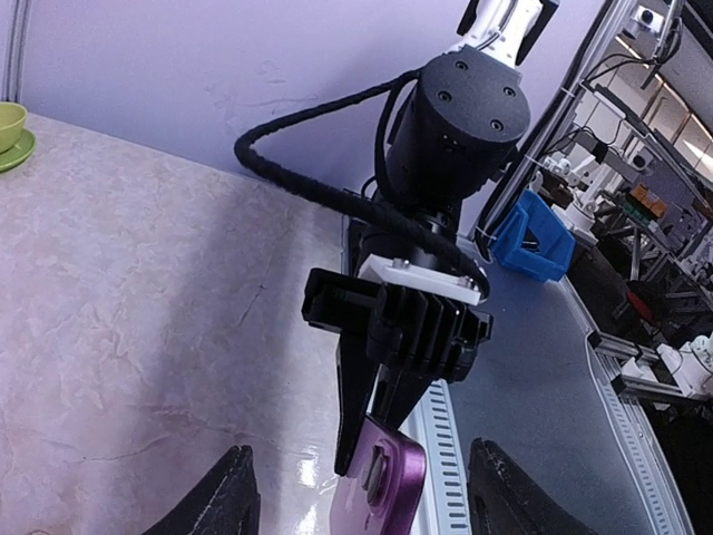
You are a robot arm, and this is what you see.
Is the gripper lined up with the purple phone to within 1 cm?
Answer:
No
